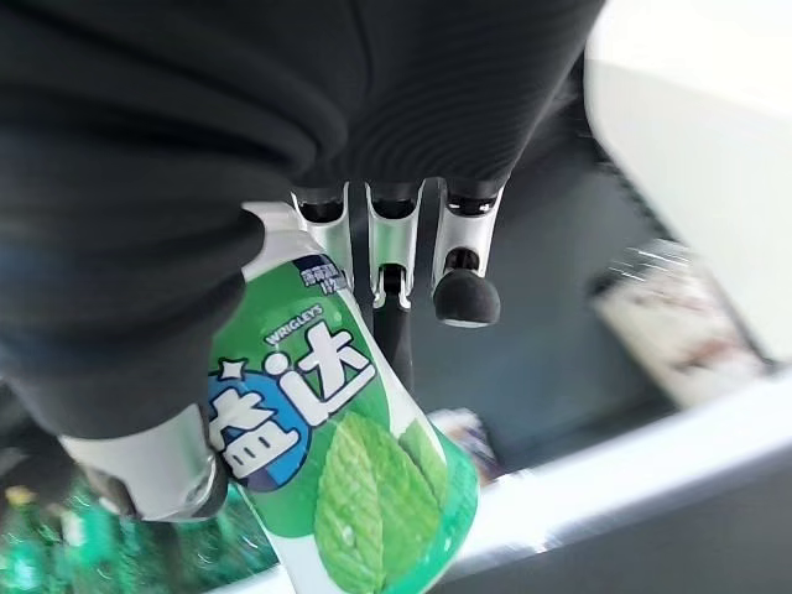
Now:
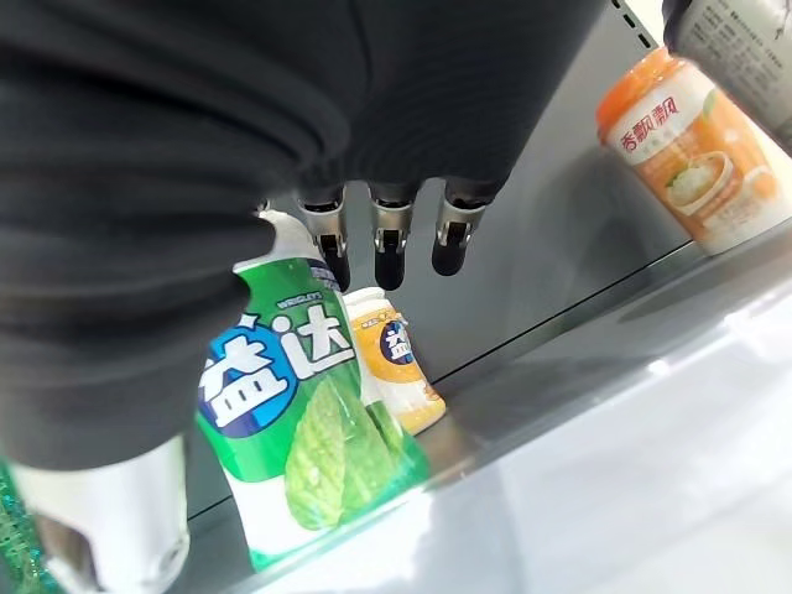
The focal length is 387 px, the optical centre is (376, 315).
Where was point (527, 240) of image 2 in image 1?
[560, 356]
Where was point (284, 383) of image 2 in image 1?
moved
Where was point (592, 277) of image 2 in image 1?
[604, 387]
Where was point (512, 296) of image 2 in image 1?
[547, 391]
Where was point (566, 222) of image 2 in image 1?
[589, 347]
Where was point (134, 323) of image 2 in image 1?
on the gripper
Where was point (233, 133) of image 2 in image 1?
on the gripper
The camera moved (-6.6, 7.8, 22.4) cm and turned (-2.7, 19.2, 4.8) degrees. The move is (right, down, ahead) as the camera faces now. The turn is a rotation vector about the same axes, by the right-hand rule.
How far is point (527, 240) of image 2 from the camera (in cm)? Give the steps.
Match in image 1: (560, 356)
Lens distortion: small
With the camera's turn undone = (560, 356) rotated by (2.7, -19.2, -4.8) degrees = (420, 326)
Shift in x = 420 − 527 = -107 px
Pixels from centre = 420 − 376 = 44 px
Depth = (focal length × move right − pixels from centre × move ahead) ÷ shift = (387 × (-6.6) − 44 × 22.4) ÷ (-107) = (-2554.2 − 985.6) ÷ (-107) = -3539.8 ÷ (-107) = 33.1 cm
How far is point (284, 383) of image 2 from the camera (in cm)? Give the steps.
Match in image 1: it moved, so can't triangulate
Depth ≈ 9.7 cm
